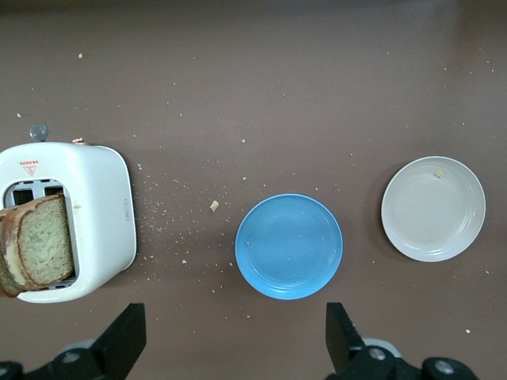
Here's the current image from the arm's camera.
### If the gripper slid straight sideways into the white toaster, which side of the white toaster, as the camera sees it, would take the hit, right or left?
right

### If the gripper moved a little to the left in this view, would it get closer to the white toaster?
yes

